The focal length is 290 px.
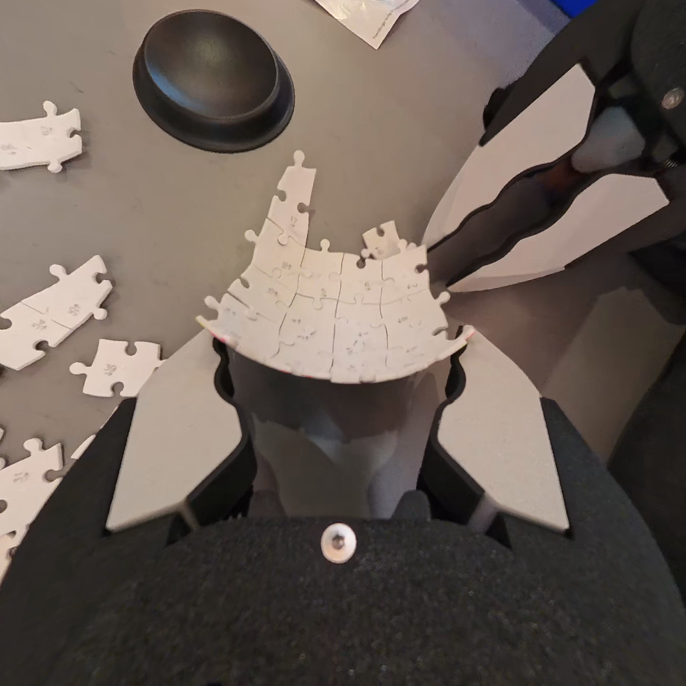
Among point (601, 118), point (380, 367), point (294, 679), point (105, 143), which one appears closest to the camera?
point (294, 679)

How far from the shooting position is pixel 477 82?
22.0 centimetres

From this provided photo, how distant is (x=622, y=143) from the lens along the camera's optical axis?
5.17 inches

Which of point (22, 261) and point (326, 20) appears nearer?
point (22, 261)

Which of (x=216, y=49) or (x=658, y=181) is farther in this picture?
(x=216, y=49)

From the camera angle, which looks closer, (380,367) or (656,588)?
(656,588)

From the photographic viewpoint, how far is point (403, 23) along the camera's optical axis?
0.704 feet

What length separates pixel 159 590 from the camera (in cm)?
4.4

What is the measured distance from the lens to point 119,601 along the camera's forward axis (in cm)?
4.3

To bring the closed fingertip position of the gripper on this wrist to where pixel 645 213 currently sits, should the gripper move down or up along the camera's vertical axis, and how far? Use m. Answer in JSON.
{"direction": "up", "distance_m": 0.045}

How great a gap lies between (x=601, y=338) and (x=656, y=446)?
2.98 inches

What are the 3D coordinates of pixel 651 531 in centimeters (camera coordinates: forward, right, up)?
(16.5, 17.7, -10.8)

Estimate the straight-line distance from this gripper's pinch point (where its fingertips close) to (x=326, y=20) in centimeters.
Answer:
22.3

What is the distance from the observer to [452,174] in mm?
202

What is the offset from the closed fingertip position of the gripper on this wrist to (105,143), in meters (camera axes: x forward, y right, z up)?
(0.015, -0.129, 0.100)

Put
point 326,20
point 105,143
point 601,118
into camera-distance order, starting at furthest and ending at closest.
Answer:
1. point 326,20
2. point 105,143
3. point 601,118

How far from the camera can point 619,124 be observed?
5.07 inches

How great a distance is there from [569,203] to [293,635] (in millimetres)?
176

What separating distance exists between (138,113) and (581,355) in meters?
0.317

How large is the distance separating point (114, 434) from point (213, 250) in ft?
0.382

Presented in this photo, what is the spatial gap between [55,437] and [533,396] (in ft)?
0.644

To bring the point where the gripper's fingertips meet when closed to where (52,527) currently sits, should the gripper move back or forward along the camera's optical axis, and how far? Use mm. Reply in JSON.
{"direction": "back", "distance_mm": 89}

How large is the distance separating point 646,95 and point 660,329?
0.184m

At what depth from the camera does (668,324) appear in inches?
8.69

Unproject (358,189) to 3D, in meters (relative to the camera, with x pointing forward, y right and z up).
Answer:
(0.185, 0.010, 0.099)

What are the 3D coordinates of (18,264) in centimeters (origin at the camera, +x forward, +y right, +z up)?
(14.0, -15.8, 3.8)

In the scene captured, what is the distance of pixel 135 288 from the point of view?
14.9cm
